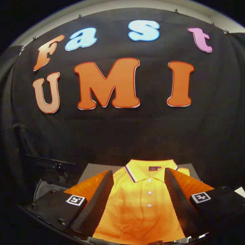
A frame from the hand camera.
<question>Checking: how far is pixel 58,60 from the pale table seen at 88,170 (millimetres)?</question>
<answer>757 millimetres</answer>
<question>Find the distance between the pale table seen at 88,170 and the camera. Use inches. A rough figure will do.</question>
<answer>14 inches</answer>
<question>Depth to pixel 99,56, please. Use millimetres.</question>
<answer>510 millimetres</answer>
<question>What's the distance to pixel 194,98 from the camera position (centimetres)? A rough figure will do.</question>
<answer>53 centimetres</answer>
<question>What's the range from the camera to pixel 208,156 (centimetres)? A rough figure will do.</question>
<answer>66 centimetres</answer>
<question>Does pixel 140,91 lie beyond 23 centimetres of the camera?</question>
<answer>yes</answer>
